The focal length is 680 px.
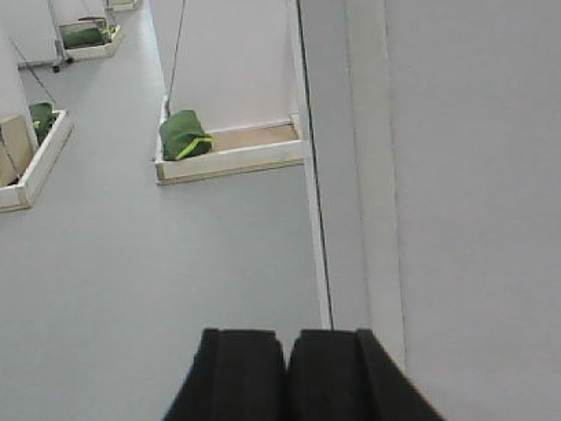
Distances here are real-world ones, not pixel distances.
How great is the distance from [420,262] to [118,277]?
65.28 inches

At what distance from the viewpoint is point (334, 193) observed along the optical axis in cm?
53.6

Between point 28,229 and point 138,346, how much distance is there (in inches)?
39.91

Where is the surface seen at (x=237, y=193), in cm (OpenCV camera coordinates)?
(-16.4, -6.6, 261.1)

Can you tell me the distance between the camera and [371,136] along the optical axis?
1.714 feet

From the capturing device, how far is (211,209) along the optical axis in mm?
2492

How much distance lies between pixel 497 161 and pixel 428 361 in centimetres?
18.8

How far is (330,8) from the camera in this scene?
0.478 meters

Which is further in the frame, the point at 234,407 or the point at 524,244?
the point at 524,244

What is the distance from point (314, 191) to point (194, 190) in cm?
217.5

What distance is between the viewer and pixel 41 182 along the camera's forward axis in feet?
9.642

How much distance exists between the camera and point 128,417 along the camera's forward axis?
59.29 inches

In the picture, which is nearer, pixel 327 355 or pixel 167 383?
pixel 327 355

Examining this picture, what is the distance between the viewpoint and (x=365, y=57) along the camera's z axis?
497mm

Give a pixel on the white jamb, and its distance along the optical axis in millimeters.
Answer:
(348, 165), 529 millimeters

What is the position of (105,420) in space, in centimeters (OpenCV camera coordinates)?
(-37.9, 45.4, 150.6)

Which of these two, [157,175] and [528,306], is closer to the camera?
[528,306]

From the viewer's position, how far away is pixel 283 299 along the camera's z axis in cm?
186.8
